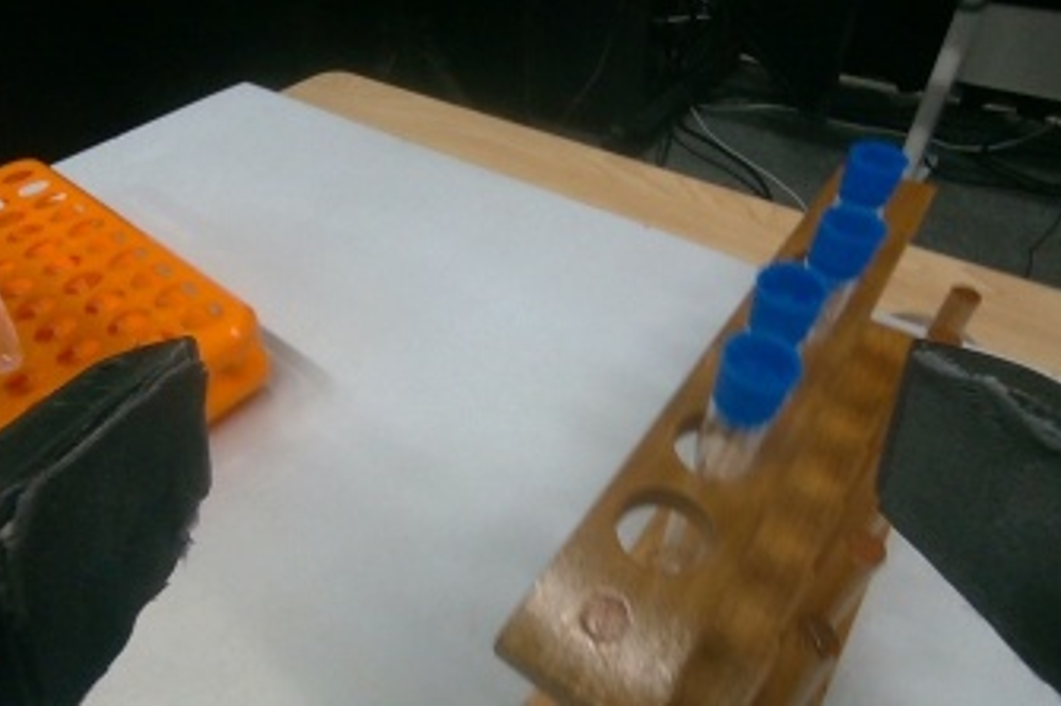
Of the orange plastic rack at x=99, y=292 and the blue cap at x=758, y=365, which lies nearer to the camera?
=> blue cap
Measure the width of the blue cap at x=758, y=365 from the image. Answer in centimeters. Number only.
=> 1.4
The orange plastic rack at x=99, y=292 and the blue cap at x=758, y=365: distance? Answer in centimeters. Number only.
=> 27.8
